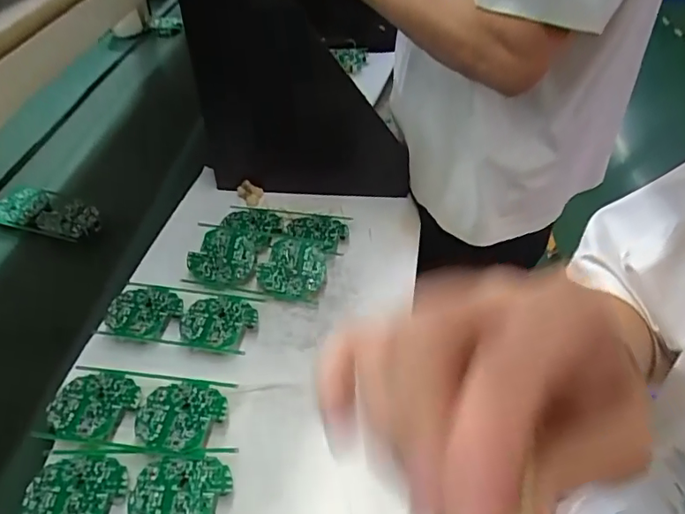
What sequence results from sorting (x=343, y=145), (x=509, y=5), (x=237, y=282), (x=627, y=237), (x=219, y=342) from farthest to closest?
(x=343, y=145), (x=237, y=282), (x=219, y=342), (x=509, y=5), (x=627, y=237)

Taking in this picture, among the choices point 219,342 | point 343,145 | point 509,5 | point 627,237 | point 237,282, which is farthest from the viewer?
point 343,145

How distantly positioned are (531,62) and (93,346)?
645 millimetres

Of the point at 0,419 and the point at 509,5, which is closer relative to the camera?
the point at 509,5

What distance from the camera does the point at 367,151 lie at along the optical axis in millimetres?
1044

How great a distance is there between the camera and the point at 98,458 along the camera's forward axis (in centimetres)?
53.8

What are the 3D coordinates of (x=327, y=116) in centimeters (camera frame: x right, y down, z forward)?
(-2.5, -23.8, 86.6)

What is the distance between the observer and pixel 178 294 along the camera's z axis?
71.8 centimetres

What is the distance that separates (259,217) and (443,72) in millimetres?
362

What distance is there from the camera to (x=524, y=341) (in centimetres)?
13.2

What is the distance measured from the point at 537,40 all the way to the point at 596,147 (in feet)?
0.85

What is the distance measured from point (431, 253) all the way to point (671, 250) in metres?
0.51

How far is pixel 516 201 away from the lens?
730 mm

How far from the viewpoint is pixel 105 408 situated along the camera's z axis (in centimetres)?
58.4

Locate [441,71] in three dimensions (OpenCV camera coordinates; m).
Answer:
(0.146, -0.271, 0.751)

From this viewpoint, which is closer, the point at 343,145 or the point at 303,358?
the point at 303,358

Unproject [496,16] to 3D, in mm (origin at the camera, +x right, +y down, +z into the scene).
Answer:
(163, -255, 542)

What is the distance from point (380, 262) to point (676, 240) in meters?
0.52

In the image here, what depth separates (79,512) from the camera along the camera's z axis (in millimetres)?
502

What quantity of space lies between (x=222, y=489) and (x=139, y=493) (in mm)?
83

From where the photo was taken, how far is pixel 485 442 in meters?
0.11

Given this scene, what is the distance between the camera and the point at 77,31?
90.2 centimetres

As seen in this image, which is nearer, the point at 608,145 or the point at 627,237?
the point at 627,237
